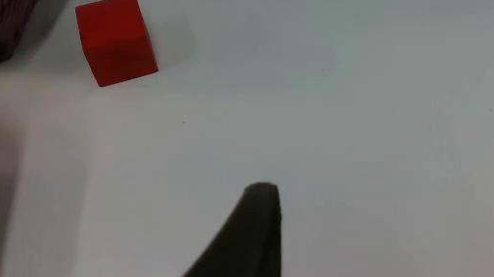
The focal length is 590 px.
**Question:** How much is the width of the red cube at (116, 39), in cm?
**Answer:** A gripper closing on the red cube at (116, 39) needs an opening of about 5.0 cm.

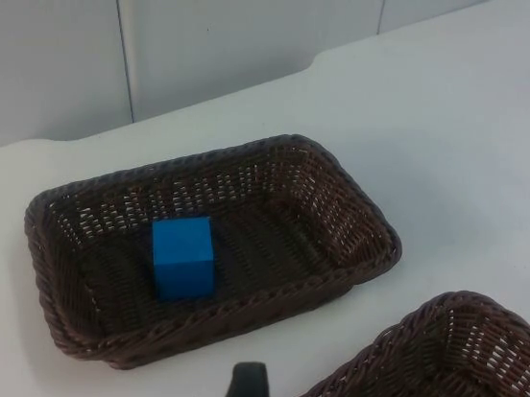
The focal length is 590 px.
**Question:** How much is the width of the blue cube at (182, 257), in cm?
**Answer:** A gripper closing on the blue cube at (182, 257) needs an opening of about 5.1 cm.

